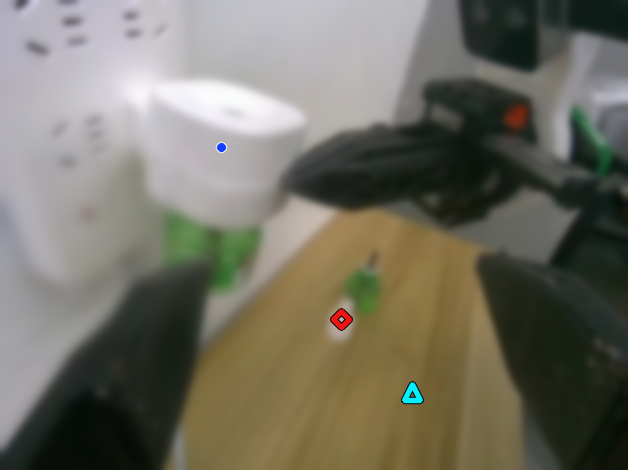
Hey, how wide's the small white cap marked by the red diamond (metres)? 0.025
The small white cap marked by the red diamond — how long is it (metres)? 0.040
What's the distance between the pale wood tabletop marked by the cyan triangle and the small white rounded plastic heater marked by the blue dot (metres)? 0.321
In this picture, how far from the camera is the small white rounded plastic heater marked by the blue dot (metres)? 0.122
